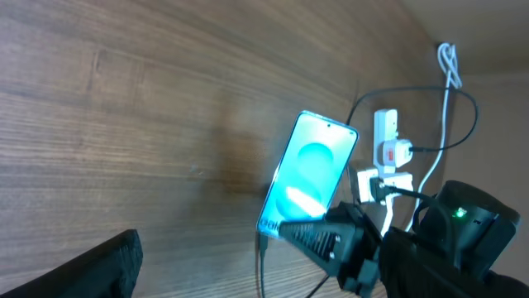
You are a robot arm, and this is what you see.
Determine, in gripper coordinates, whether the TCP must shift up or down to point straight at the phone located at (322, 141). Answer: Move down.
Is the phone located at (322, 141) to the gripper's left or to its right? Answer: Pretty sure it's right.
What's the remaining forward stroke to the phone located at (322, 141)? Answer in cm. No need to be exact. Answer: It's 18 cm.
